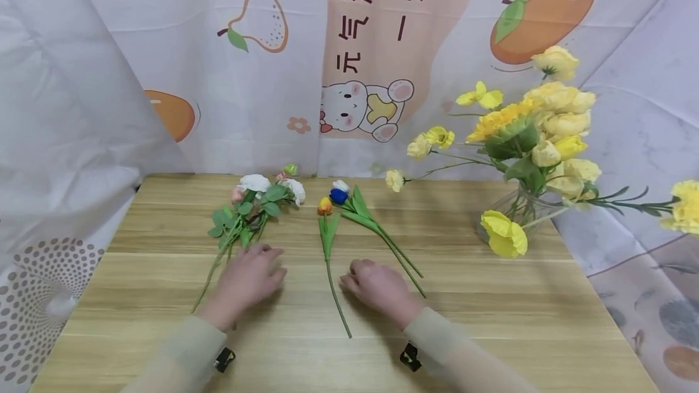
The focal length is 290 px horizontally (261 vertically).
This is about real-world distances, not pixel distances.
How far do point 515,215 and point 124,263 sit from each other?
82.3 centimetres

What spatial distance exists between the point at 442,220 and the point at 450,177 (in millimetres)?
152

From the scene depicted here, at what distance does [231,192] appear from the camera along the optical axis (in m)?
0.70

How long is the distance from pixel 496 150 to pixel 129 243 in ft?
2.41

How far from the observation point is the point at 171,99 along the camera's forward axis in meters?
0.51

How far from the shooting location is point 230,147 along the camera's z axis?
681 millimetres

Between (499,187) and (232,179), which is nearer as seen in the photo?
(232,179)

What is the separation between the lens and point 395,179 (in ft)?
2.01

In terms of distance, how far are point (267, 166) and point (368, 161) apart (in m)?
0.26

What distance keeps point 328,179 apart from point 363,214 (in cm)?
15.3

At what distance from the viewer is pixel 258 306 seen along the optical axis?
540 mm

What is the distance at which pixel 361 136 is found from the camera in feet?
2.23

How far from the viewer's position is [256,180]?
2.066 ft

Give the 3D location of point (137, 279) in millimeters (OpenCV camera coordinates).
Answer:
(-414, 180, 541)

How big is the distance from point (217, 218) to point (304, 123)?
1.002ft

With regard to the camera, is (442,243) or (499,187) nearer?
(442,243)

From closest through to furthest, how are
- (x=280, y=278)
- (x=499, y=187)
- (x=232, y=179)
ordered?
(x=280, y=278), (x=232, y=179), (x=499, y=187)

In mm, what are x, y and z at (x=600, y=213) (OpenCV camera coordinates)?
(509, 38, 650)

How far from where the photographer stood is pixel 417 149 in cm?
55.6

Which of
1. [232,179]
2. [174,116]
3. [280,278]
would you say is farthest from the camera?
[232,179]

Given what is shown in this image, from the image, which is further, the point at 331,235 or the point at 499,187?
the point at 499,187

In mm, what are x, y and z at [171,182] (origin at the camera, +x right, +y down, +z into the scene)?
(-447, -38, 706)

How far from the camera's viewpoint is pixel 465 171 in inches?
31.96
